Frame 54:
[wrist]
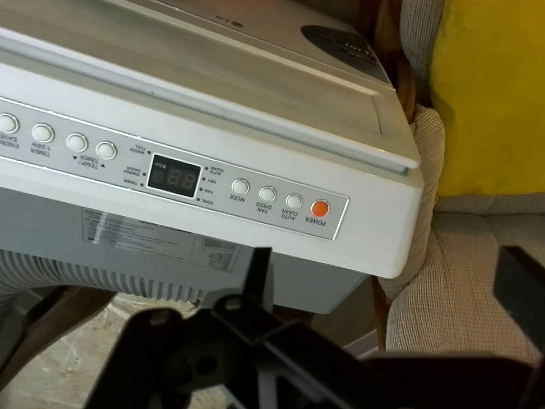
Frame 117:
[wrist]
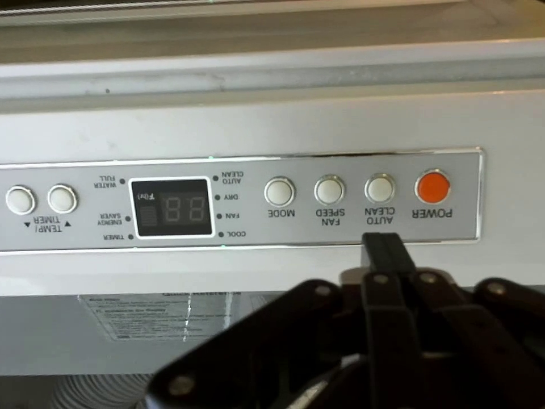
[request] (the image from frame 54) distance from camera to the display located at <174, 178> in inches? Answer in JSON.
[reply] {"answer_in": 14.8}
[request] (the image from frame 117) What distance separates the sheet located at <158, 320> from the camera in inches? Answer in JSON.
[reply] {"answer_in": 11.4}
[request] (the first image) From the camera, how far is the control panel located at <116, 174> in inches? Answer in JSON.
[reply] {"answer_in": 14.6}
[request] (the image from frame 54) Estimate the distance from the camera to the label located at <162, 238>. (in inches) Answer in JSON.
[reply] {"answer_in": 17.1}
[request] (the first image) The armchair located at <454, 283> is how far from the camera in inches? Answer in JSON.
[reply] {"answer_in": 30.2}
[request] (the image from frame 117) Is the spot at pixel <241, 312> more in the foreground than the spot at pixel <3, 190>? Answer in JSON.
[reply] {"answer": false}
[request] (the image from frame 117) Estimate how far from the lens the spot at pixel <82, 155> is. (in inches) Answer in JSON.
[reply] {"answer_in": 8.8}
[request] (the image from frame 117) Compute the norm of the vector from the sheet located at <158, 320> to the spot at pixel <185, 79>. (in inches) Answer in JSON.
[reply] {"answer_in": 6.4}
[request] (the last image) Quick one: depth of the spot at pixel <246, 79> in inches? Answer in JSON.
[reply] {"answer_in": 8.6}
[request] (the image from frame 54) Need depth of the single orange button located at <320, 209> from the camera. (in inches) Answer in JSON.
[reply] {"answer_in": 15.6}
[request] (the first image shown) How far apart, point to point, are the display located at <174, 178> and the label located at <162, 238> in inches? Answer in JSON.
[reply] {"answer_in": 3.4}
